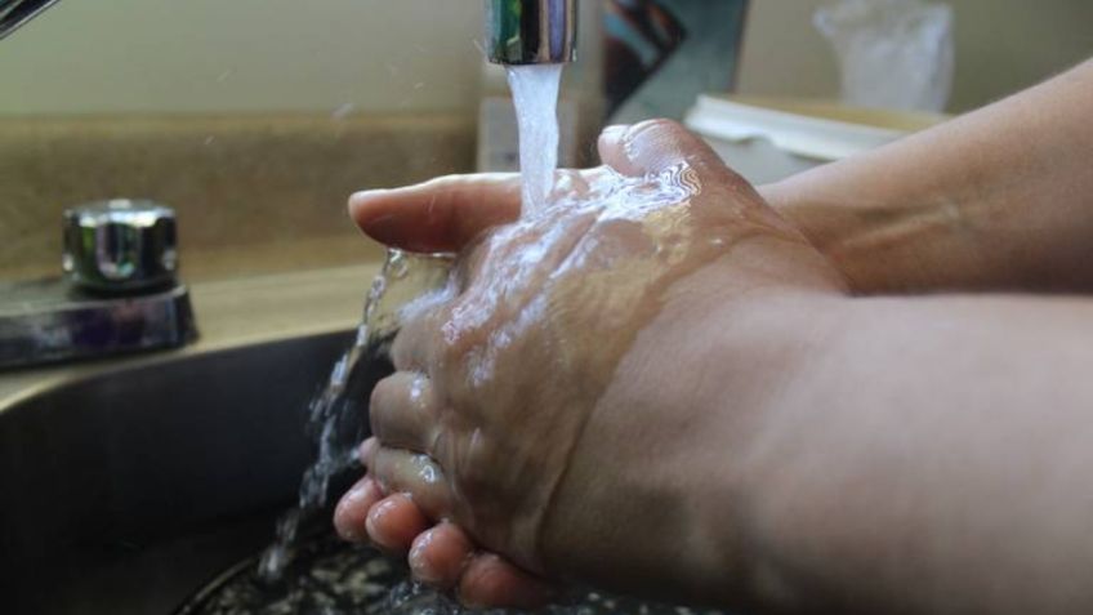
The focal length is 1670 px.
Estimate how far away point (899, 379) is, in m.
0.430
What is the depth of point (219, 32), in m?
0.805
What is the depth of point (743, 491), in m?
0.441
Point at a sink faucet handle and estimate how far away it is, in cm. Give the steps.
Position in the image: (120, 245)
Edges: (65, 244), (175, 248)
Span in the image = √((175 - 65)² + (248 - 244)²) = 110 px
True span ≈ 4.5 cm
Distance = focal length · true span / span in the image = 1670 · 4.5 / 110 = 68.3 cm
